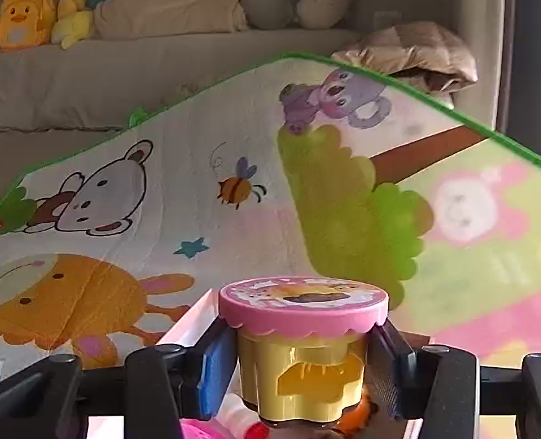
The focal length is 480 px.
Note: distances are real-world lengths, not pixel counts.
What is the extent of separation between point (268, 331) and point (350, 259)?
0.42 meters

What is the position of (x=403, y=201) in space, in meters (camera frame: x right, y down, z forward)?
(0.146, -0.019, 0.517)

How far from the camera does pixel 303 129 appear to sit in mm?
621

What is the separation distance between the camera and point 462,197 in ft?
1.60

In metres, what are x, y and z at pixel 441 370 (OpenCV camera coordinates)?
(0.032, 0.029, 0.085)

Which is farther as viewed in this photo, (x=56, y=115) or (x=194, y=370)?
(x=56, y=115)

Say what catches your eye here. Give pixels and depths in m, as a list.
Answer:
- little yellow jar (304, 357): 0.116 m

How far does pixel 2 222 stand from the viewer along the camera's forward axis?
819mm

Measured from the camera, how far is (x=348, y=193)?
55.4 centimetres

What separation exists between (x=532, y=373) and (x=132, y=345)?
1.400ft

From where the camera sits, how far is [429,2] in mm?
1219

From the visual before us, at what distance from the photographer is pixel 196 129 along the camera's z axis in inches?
29.55

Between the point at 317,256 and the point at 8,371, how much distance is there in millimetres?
359

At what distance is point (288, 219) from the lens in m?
0.58

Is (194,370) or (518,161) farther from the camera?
(518,161)

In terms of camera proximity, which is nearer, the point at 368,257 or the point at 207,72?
the point at 368,257

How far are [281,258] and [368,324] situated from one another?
0.45 m

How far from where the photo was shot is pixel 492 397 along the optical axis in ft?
0.28
